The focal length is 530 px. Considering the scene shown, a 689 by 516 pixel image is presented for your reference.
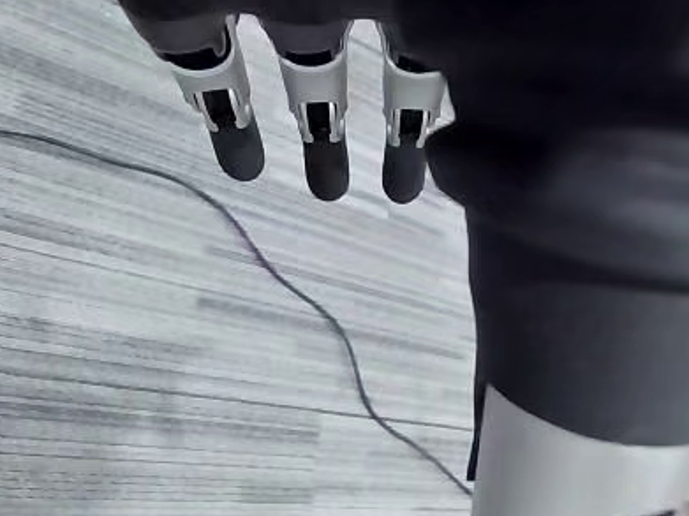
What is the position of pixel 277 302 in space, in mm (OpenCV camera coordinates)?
(-83, 56, 696)

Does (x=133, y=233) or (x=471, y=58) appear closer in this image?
(x=471, y=58)

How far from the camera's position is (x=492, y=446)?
0.057 m

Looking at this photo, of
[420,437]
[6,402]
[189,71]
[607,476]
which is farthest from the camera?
[420,437]

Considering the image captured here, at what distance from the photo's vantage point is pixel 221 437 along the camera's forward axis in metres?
0.624

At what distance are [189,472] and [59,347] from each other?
18.5cm

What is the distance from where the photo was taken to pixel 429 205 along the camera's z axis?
85.9 centimetres

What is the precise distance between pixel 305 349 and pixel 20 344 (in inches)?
11.51

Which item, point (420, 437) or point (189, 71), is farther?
point (420, 437)

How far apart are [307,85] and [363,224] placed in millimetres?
645

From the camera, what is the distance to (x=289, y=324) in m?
0.696

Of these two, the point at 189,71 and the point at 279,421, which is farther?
the point at 279,421

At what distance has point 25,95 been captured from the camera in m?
0.637

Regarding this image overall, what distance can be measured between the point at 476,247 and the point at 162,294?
61.8cm

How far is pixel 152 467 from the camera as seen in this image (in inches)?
23.20

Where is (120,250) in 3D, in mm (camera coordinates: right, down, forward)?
(-243, -7, 633)

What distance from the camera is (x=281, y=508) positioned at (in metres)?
0.631

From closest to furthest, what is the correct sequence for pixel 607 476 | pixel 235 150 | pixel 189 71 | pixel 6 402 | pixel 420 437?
pixel 607 476 → pixel 189 71 → pixel 235 150 → pixel 6 402 → pixel 420 437

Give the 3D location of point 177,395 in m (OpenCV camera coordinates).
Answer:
(-0.180, 0.151, 0.617)

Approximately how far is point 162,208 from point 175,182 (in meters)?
0.038

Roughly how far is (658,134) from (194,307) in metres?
0.641

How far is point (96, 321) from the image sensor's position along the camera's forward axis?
0.604m

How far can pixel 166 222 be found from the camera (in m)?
0.663
